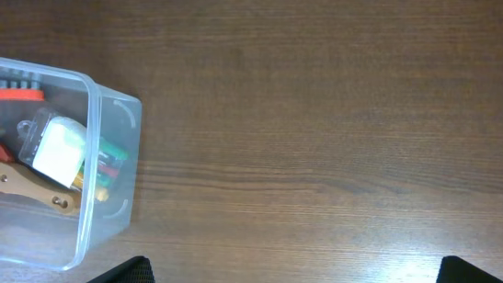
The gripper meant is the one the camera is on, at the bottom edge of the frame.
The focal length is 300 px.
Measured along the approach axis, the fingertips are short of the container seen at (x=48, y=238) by 23 cm.
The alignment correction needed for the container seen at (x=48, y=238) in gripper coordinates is 32 cm to the left and 18 cm down.
